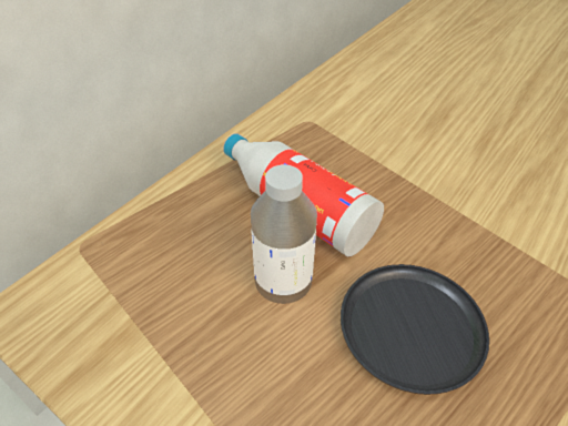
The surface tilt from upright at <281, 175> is 90°.
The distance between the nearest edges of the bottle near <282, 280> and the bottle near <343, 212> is 1 in.
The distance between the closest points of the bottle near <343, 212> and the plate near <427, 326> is 1 in.
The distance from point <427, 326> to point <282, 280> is 6 in.
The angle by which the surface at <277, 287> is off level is 90°.
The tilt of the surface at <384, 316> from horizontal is 0°.
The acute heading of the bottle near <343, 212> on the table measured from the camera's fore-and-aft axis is 46°.
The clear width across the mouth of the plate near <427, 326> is 5 in.
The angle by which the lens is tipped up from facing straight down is 44°.
